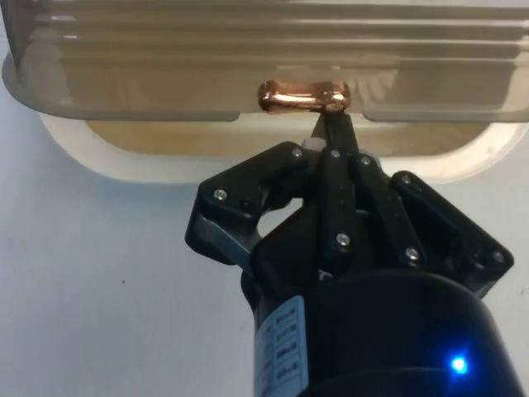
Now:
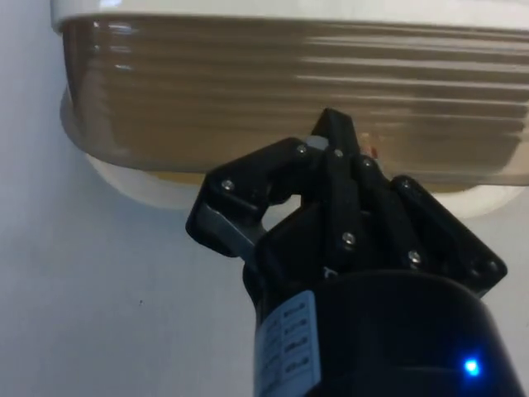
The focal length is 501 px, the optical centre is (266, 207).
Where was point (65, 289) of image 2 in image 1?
[45, 270]
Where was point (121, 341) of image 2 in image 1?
[105, 320]
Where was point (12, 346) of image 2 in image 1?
out of view
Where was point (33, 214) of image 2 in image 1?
[6, 194]
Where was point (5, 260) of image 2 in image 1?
out of view
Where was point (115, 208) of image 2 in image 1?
[90, 186]
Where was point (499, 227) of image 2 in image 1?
[488, 193]
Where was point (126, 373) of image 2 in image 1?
[112, 352]
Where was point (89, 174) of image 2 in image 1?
[61, 152]
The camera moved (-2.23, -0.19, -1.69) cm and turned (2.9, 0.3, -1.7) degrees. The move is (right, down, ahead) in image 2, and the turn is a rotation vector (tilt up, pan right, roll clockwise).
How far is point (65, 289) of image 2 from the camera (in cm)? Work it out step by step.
Match in image 1: (45, 270)
Lens distortion: small
Without the rotation = (45, 270) rotated by (-2.9, -0.3, 1.7) degrees = (38, 289)
Shift in x = 38 - 65 = -27 px
Pixels from centre = 38 - 266 = -228 px
Depth = (focal length * move right - pixels from centre * move ahead) / shift = (501 * (-2.23) - (-228) * (-1.69)) / (-27) = (-1117.23 - 385.32) / (-27) = -1502.55 / (-27) = 55.6 cm
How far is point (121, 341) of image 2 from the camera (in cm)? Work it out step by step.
Match in image 1: (105, 320)
Lens distortion: small
Without the rotation = (105, 320) rotated by (-2.9, -0.3, 1.7) degrees = (96, 342)
Shift in x = 96 - 121 = -25 px
Pixels from centre = 96 - 266 = -170 px
Depth = (focal length * move right - pixels from centre * move ahead) / shift = (501 * (-2.23) - (-170) * (-1.69)) / (-25) = (-1117.23 - 287.3) / (-25) = -1404.53 / (-25) = 56.2 cm
